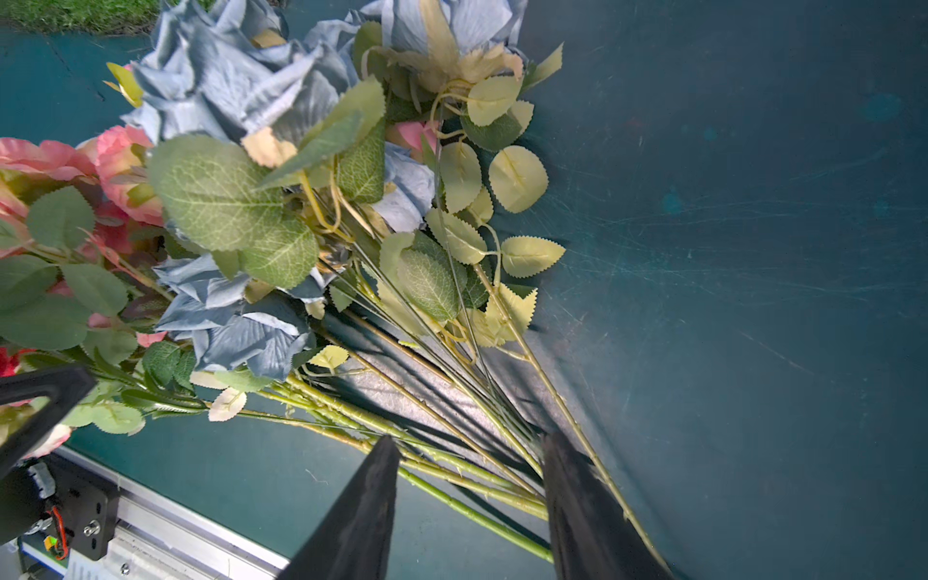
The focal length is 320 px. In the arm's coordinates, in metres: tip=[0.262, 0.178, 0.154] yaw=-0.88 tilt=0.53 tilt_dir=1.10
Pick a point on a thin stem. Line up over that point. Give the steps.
Thin stem: pixel (507, 319)
Spot straight below the gripper: (510, 355)
Offset right in the picture ≈ 0.000 m
Offset up in the picture ≈ 0.025 m
Picture right, in the arm's axes = (cos(yaw), sin(yaw)) = (cos(-0.88), sin(-0.88)) = (0.637, -0.771)
Picture up, in the arm's axes = (-sin(yaw), cos(yaw)) = (0.771, 0.637)
Move = offset right · picture right + offset up · picture up = 0.000 · (0.637, -0.771) + 0.025 · (0.771, 0.637) = (0.019, 0.016) m
Goal = tip + move = (0.262, 0.178) + (0.019, 0.016) = (0.281, 0.194) m
Distance to move = √(0.019² + 0.016²) = 0.025 m
Lined up before moving (within 0.02 m)? 0.025 ≥ 0.02, so no
